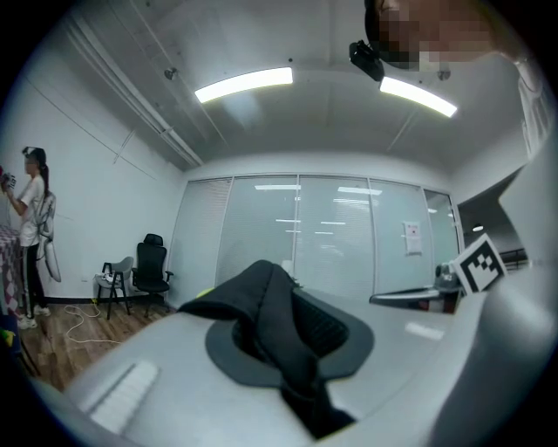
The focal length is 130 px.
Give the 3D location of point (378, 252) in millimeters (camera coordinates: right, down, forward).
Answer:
(1337, 416, 1529)

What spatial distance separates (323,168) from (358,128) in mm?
1443

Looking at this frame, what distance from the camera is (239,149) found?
2.34 meters

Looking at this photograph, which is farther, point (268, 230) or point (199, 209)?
point (199, 209)

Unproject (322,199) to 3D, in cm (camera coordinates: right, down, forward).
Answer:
(60.1, -33.3, 184.9)

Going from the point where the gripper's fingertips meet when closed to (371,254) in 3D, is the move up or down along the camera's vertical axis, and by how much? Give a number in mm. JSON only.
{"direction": "down", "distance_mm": 381}

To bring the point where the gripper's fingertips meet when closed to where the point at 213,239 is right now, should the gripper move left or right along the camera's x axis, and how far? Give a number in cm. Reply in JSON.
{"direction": "left", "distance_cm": 105.5}

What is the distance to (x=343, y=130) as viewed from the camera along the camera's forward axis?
2.17m

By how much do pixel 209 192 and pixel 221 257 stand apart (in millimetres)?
1188

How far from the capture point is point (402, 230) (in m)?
1.55

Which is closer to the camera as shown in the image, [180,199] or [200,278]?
[200,278]

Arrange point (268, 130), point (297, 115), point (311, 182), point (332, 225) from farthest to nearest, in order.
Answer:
point (268, 130) → point (297, 115) → point (311, 182) → point (332, 225)

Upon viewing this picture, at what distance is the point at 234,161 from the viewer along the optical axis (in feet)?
7.44

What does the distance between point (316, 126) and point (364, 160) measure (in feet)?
3.93

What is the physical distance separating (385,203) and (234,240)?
236.1cm

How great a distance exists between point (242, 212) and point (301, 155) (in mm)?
1367

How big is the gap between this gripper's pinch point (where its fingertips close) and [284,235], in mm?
1666

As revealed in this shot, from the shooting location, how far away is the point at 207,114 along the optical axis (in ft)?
5.06

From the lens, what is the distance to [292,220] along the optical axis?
5.958 ft

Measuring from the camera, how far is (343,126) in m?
2.20

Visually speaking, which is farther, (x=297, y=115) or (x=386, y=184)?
(x=297, y=115)

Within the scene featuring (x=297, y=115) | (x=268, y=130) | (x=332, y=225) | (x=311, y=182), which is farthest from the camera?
(x=268, y=130)

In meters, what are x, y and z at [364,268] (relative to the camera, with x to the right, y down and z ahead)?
(1.091, 0.607, 1.507)

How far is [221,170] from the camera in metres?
2.25

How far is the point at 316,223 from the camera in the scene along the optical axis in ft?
5.78

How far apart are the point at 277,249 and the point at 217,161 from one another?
207.4 cm

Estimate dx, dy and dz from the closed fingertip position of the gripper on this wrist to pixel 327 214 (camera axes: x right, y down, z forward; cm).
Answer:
(64.2, -16.5, 166.6)
